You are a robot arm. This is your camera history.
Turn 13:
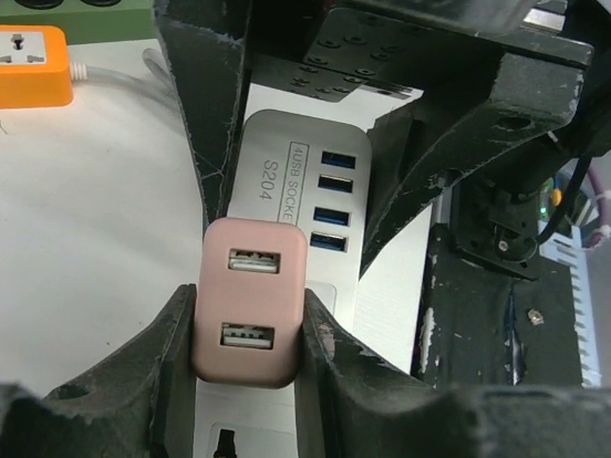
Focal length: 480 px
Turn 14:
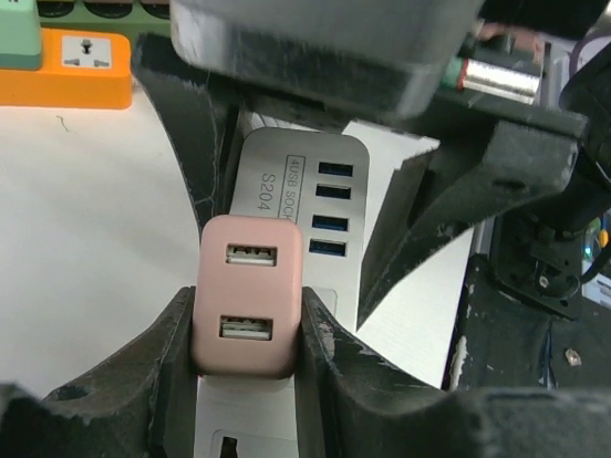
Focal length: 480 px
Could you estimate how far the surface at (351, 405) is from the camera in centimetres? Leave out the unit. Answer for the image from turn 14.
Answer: 6.3
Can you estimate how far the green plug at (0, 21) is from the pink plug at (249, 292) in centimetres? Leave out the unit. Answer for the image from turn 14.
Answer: 27.1
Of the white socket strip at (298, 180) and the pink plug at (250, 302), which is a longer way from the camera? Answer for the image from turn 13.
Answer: white socket strip
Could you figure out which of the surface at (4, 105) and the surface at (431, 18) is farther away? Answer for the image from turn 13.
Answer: surface at (4, 105)
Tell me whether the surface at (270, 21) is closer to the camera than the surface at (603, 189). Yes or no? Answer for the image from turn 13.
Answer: Yes.
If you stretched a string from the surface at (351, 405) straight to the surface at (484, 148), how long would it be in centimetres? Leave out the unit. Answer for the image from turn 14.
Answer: 8.4
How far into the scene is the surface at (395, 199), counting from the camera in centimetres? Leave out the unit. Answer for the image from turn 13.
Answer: 15.8
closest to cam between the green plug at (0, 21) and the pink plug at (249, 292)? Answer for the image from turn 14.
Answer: pink plug
